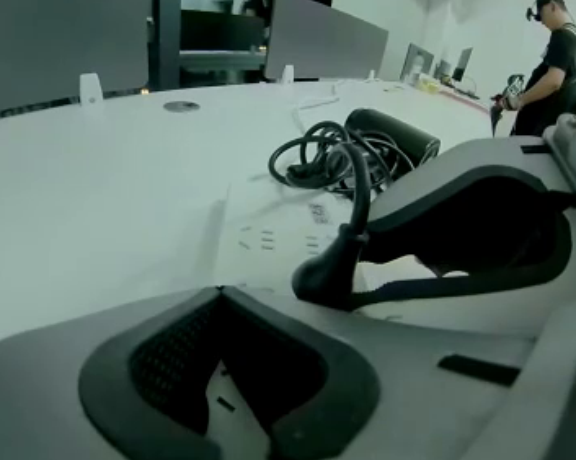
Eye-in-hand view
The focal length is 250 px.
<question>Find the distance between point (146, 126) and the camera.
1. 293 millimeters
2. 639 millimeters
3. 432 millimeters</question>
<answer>1. 293 millimeters</answer>
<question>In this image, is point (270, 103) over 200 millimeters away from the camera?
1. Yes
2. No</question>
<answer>1. Yes</answer>
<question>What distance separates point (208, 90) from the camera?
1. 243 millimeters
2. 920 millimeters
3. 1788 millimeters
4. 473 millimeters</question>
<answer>4. 473 millimeters</answer>
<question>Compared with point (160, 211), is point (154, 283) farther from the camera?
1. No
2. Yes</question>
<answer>1. No</answer>
